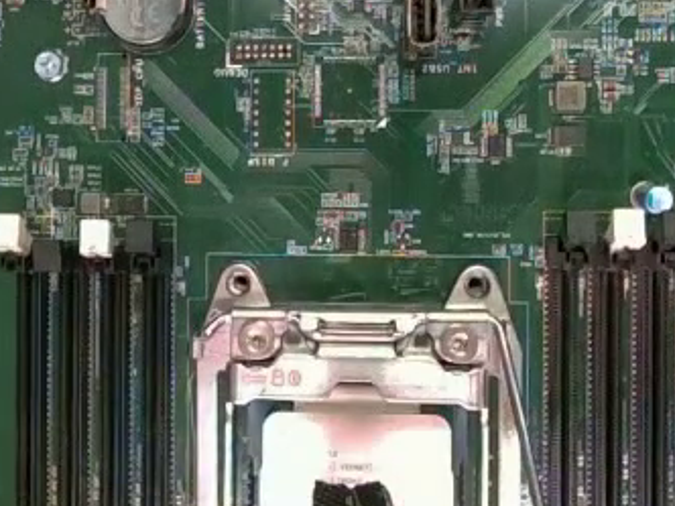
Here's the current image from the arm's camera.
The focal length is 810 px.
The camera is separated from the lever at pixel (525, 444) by 191 millimeters.
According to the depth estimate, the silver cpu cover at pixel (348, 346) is 186 millimeters from the camera.
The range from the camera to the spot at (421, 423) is 185 millimeters.
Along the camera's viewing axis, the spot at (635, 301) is 186 millimeters out.
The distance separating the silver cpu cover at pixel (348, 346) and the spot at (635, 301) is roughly 66 millimeters.
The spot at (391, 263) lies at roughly 191 millimeters from the camera.
